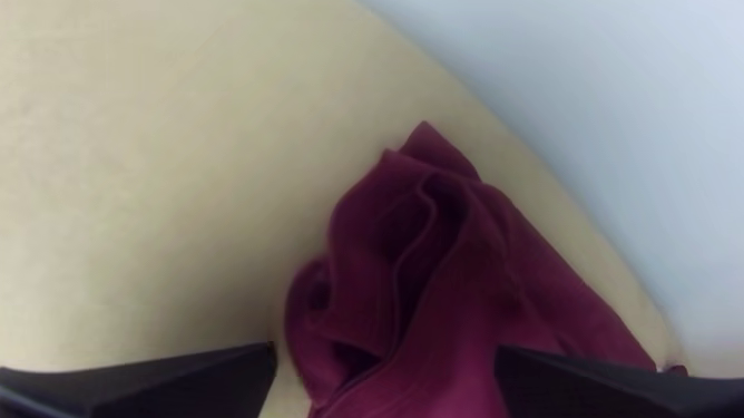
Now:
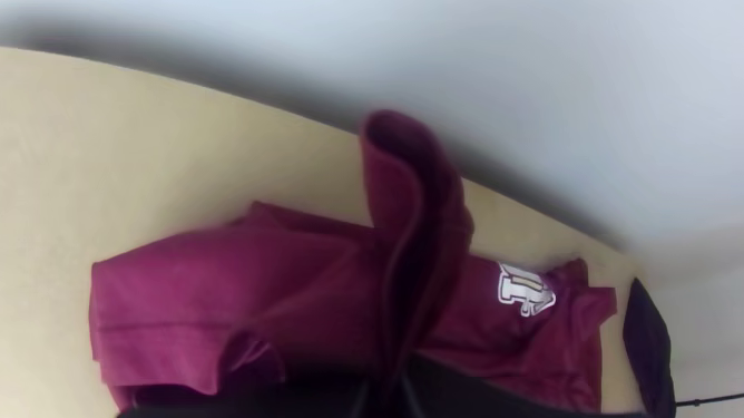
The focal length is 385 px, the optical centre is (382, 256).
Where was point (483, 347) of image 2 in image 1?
out of view
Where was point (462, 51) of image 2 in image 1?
[661, 155]
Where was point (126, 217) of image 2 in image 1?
hidden
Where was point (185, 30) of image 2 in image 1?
[430, 32]
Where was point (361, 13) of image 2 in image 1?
[607, 93]
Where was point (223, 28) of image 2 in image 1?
[472, 49]
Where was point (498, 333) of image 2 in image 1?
hidden
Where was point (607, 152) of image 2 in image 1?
[713, 264]
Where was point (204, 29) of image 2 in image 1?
[451, 41]
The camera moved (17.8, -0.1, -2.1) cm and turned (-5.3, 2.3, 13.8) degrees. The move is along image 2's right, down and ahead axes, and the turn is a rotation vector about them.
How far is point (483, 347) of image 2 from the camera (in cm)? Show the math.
Match in image 1: out of view, so can't triangulate
Depth ≈ 34.7 cm
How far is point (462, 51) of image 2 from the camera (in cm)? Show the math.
Match in image 1: (661, 155)
Lens distortion: too large to triangulate
Depth ≈ 35.6 cm
